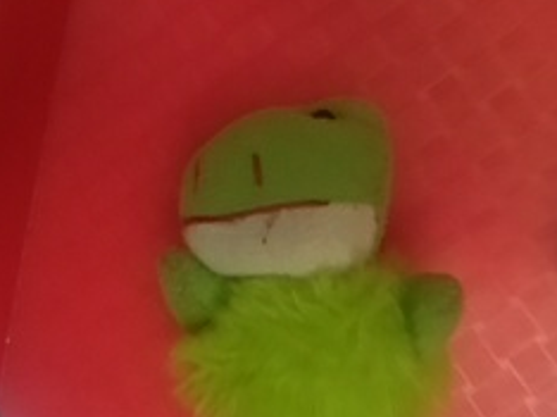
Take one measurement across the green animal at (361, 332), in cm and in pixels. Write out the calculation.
Actual size ≈ 4.7 cm
Edges: (194, 409), (458, 288)
Size in pixels = √((458 - 194)² + (409 - 288)²) = 290 px
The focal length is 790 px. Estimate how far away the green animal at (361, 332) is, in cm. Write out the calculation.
Depth = focal length × actual size / size in pixels = 790 × 4.7 / 290 = 12.8 cm
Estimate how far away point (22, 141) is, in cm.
15.7
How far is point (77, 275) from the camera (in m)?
0.16
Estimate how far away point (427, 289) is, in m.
0.13
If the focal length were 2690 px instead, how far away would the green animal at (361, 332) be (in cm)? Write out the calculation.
Depth = focal length × actual size / size in pixels = 2690 × 4.7 / 290 = 43.6 cm
